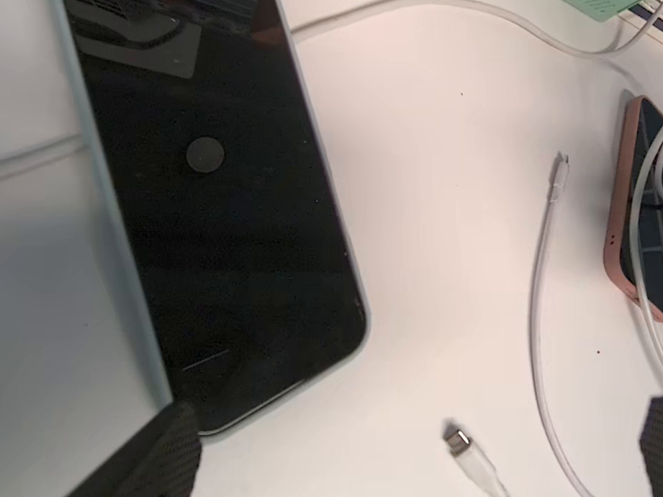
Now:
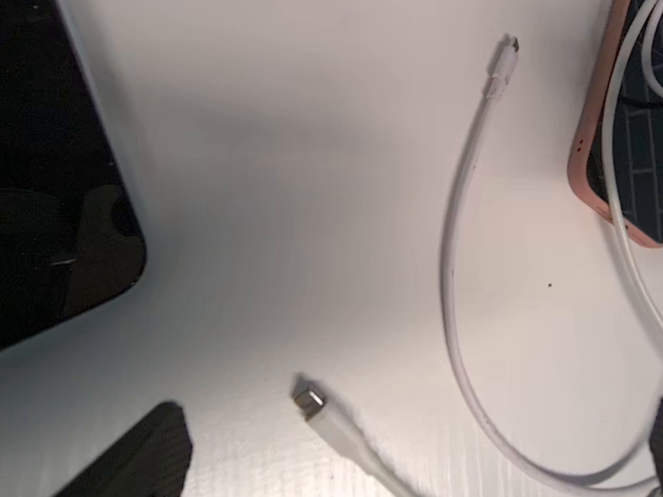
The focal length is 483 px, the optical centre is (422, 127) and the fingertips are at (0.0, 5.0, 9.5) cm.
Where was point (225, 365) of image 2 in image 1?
[405, 414]
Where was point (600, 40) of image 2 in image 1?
[617, 154]
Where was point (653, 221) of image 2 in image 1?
out of view
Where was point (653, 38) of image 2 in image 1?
[662, 163]
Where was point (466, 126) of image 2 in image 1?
[539, 224]
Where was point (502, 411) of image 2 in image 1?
[576, 455]
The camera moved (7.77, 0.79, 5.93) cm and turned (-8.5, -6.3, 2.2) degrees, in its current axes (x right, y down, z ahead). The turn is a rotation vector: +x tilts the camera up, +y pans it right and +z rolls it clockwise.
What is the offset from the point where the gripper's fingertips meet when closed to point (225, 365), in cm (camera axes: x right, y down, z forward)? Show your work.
Match in image 1: (405, 414)
Lens distortion: small
Without the rotation = (405, 414) rotated by (8.5, 6.3, -2.2) degrees = (467, 324)
Parallax in x = 467 - 225 = 242 px
Pixels from centre = 467 - 422 = 45 px
Depth = (focal length · move right - pixels from centre · move ahead) / parallax = (483 · 7.77 - 45 · 5.93) / 242 = (3752.91 - 266.85) / 242 = 3486.06 / 242 = 14.4 cm
Right of the camera ≈ -5.8 cm
Down from the camera ≈ 6.6 cm
From the fingertips = (right, down, depth) - fingertips = (-5.8, 6.6, 14.4) - (0.0, 5.0, 9.5) = (-5.8, 1.6, 4.9) cm
Between the fingers? no
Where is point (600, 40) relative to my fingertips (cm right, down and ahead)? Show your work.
Match in image 1: (617, 154)
Lens distortion: small
Without the rotation = (617, 154) rotated by (8.5, 6.3, -2.2) degrees = (682, 73)
Parallax in x = 682 - 600 = 82 px
Pixels from centre = 682 - 422 = 260 px
Depth = (focal length · move right - pixels from centre · move ahead) / parallax = (483 · 7.77 - 260 · 5.93) / 82 = (3752.91 - 1541.8) / 82 = 2211.11 / 82 = 27.0 cm
Right of the camera ≈ 10.0 cm
Down from the camera ≈ -4.5 cm
From the fingertips = (right, down, depth) - fingertips = (10.0, -4.5, 27.0) - (0.0, 5.0, 9.5) = (10.0, -9.5, 17.5) cm
Between the fingers? no
